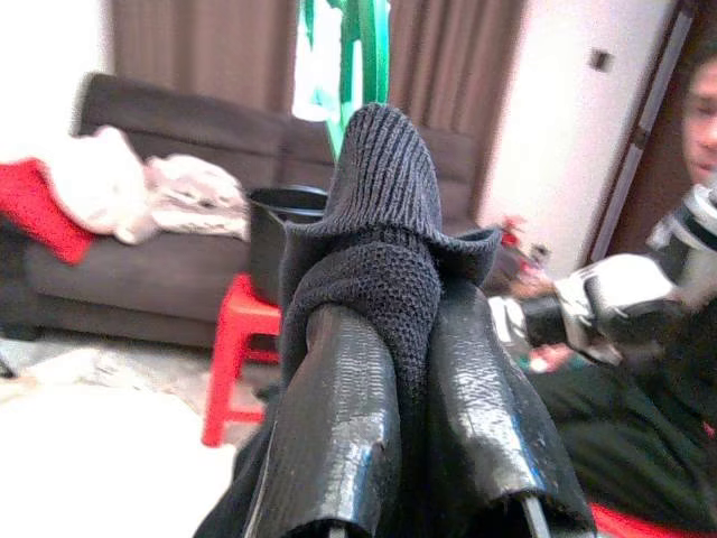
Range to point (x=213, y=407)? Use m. 1.119
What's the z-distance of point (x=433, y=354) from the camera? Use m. 0.069
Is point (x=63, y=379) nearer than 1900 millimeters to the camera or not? yes
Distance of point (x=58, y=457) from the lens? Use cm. 102.6
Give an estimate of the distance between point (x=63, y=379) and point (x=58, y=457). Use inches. 11.5
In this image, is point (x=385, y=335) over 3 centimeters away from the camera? yes
